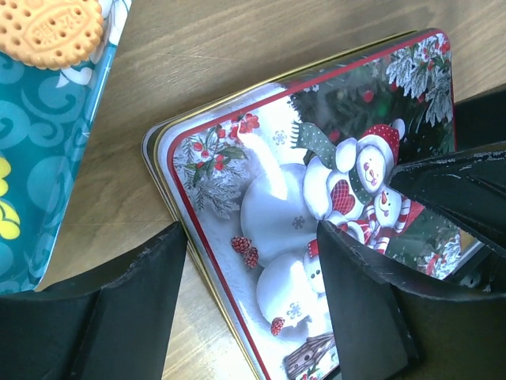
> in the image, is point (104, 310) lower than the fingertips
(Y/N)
Y
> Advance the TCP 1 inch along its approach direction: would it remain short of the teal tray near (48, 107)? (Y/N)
Y
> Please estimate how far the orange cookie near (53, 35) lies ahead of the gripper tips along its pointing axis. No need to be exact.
roughly 0.05 meters
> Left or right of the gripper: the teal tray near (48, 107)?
left
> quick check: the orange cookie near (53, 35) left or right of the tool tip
left
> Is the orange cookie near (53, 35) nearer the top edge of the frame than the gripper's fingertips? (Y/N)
Y
